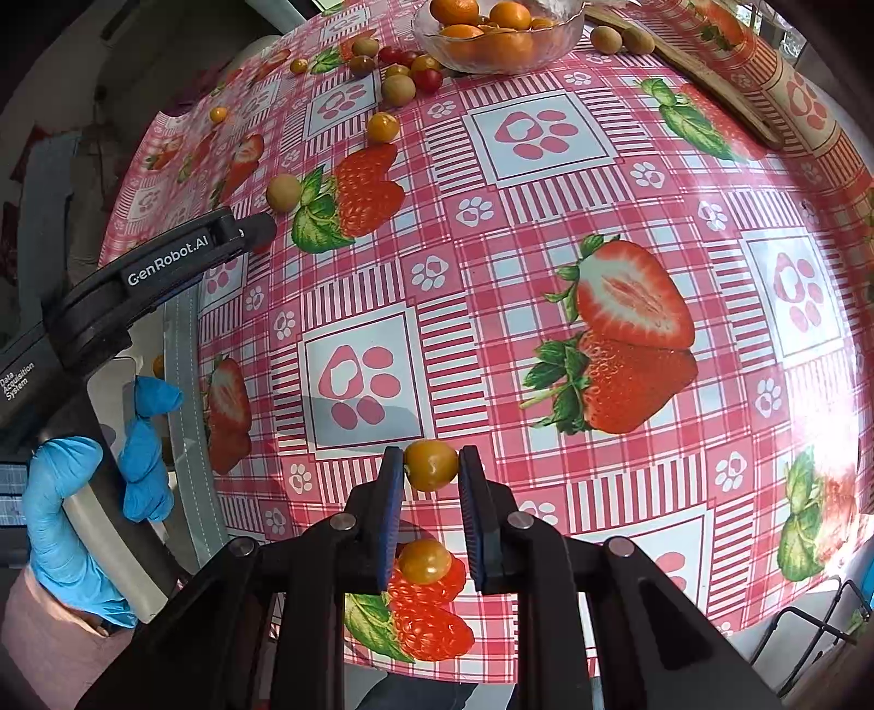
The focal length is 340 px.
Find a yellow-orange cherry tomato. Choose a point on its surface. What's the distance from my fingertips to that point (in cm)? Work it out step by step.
Where the fingertips would meet: at (431, 465), depth: about 12.9 cm
Yellow-orange cherry tomato: at (430, 466), depth: about 11.5 cm
Forward = object depth - fingertip depth = 11.5 - 12.9 = -1.4 cm
Right of the fingertips: about 0.0 cm
Down from the fingertips: about -0.4 cm
Distance = sqrt(forward^2 + right^2 + down^2) = sqrt((-1.4)^2 + 0.0^2 + (-0.4)^2) = 1.5 cm
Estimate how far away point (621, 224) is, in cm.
12.9
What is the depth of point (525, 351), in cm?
14.3
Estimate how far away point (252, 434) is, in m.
0.197
